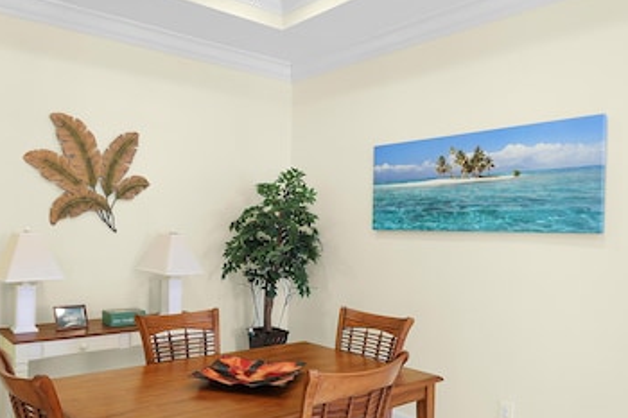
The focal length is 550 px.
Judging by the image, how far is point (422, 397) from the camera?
2358 millimetres

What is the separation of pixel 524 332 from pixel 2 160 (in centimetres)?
321

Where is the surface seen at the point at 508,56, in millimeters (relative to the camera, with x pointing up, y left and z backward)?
(861, -1097, -3421)

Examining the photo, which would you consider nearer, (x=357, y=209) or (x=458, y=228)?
(x=458, y=228)

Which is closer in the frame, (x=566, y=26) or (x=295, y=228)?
(x=566, y=26)

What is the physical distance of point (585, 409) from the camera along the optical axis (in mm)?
2969

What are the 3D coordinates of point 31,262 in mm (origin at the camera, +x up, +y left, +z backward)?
(-298, 1576, -2883)

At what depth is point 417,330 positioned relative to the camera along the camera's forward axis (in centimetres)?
369

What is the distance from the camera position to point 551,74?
3.23m

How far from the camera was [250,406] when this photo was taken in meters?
1.87

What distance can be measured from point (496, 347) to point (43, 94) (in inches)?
124

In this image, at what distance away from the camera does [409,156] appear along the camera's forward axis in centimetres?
382

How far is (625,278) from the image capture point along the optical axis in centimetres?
290

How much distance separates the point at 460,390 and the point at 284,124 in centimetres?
252

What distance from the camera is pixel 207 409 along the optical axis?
1.80 m

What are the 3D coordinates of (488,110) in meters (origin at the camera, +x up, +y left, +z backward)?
(0.57, -1.01, -3.48)

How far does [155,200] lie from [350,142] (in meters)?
1.52

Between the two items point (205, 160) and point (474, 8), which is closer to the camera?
point (474, 8)

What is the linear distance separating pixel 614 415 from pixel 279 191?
247 cm

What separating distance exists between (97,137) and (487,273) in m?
2.62

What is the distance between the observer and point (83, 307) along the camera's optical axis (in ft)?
10.4
